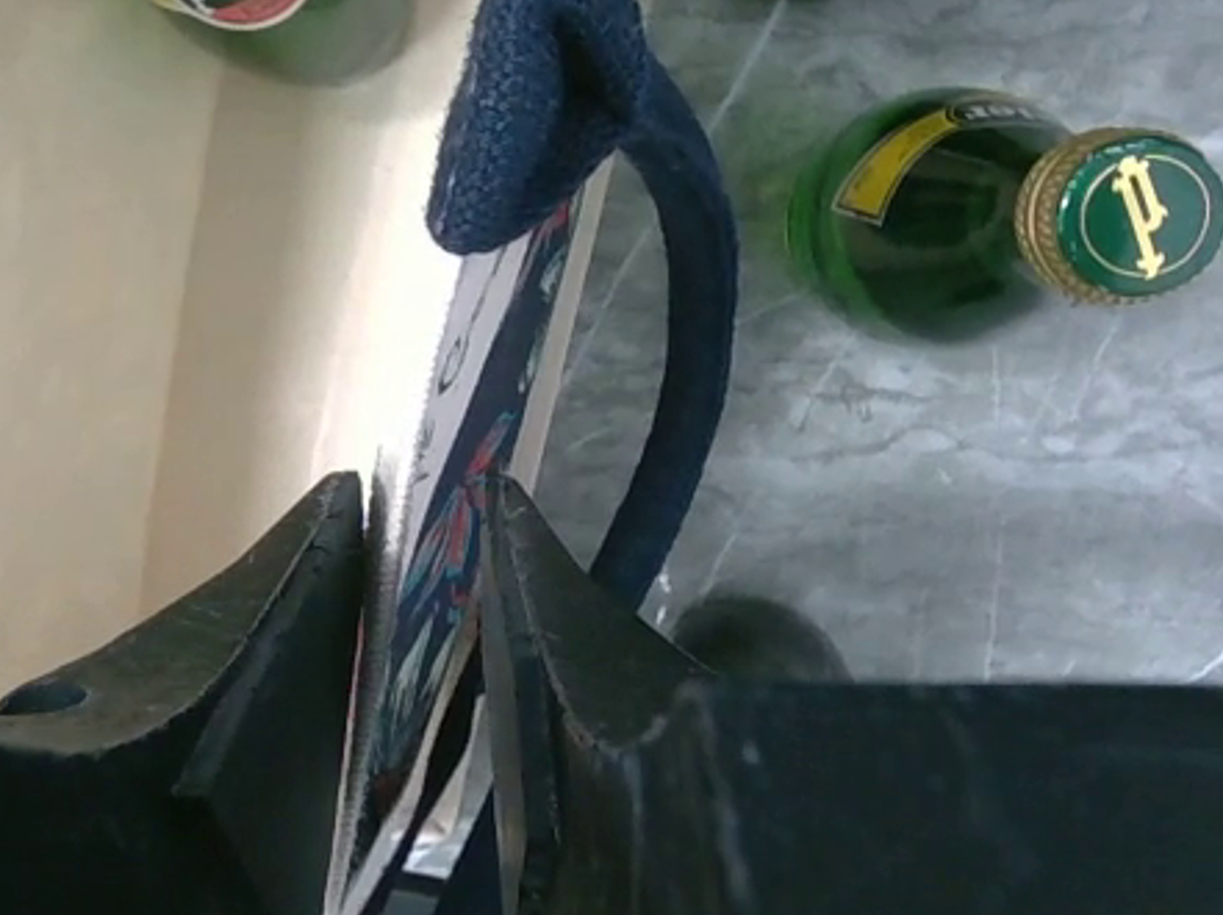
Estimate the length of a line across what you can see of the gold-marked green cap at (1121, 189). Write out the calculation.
Physical size ≈ 2.7 cm
Opposite edges: (1121, 128), (1121, 300)
Apparent size = 300 - 128 = 172 px
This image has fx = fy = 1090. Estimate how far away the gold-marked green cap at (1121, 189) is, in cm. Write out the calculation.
Distance = focal length * physical size / apparent size = 1090 * 2.7 / 172 = 17.1 cm
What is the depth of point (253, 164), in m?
0.376
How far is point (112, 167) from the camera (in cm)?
31.4
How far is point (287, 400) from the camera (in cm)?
38.7
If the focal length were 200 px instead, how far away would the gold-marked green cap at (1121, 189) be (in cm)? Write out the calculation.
Distance = focal length * physical size / apparent size = 200 * 2.7 / 172 = 3.1 cm
